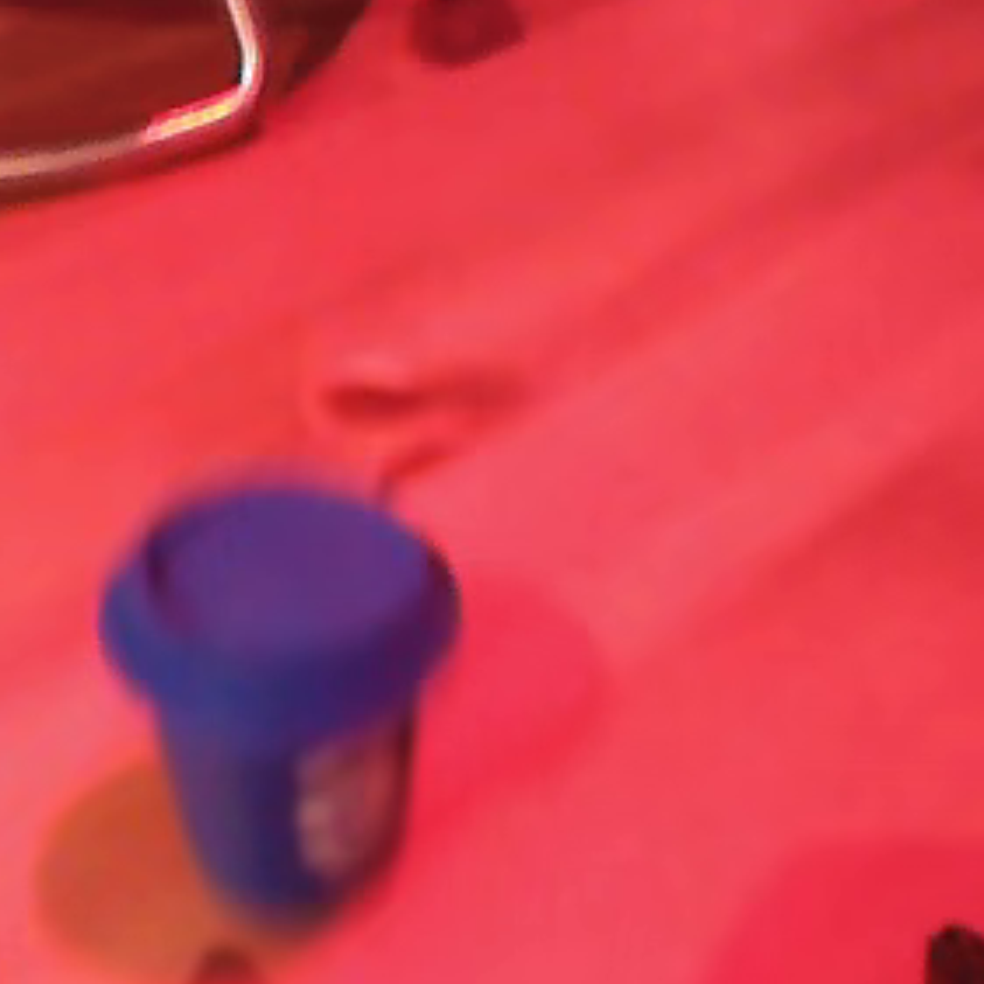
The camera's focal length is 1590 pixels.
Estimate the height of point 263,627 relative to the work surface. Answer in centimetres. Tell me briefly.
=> Point 263,627 is 4.2 cm above the work surface.
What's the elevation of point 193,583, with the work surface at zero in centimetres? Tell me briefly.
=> Point 193,583 is 4.2 cm above the work surface.
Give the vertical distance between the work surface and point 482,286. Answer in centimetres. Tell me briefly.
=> Measured up from the work surface, point 482,286 is at 0.0 cm.
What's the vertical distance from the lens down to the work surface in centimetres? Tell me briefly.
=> The lens's height over the work surface is 14.3 cm.
